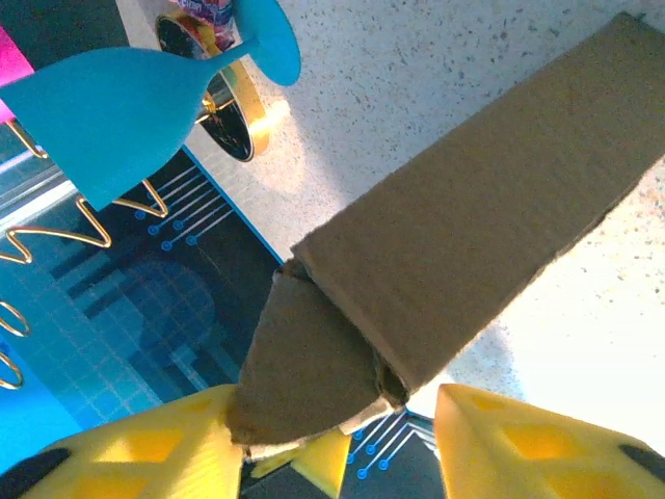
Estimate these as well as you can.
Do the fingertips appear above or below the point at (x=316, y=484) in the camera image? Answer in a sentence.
In the camera image, the fingertips are above the point at (x=316, y=484).
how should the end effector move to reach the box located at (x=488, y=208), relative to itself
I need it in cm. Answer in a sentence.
Head 4 cm to the right, 4 cm up and 2 cm forward.
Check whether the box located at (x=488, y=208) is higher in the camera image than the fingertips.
Yes.
